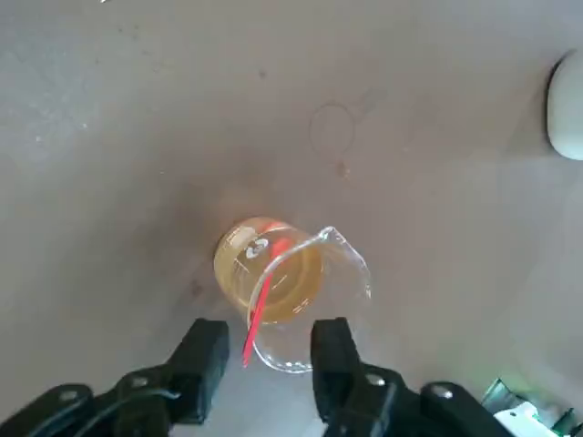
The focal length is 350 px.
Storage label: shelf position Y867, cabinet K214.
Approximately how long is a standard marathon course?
About 42.2 kilometres
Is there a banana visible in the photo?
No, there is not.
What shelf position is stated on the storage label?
Y867
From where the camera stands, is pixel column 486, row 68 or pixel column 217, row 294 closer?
pixel column 217, row 294
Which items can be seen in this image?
A clear beaker holding amber liquid and a red stick, two black gripper fingers, a partly visible white object, and a small green-lit item are in view on a greyish surface.
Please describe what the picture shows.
A view from above a robot gripper shows a transparent beaker with amber liquid and a thin red stick in it, standing on a smooth greyish surface.
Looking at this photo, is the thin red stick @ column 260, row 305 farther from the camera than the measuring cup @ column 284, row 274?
no
